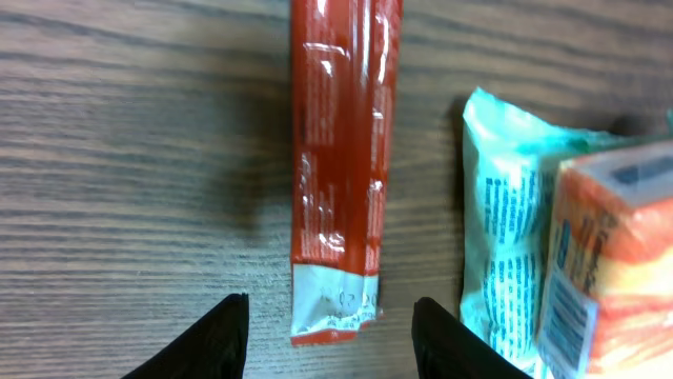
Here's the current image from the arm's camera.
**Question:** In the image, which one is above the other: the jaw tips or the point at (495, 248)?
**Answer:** The point at (495, 248) appears above the jaw tips in the image.

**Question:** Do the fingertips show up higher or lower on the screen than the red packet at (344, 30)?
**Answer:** In the image, the fingertips appear lower than the red packet at (344, 30).

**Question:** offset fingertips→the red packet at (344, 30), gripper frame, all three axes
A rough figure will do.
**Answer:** 3 mm right, 72 mm up and 24 mm forward to get there.

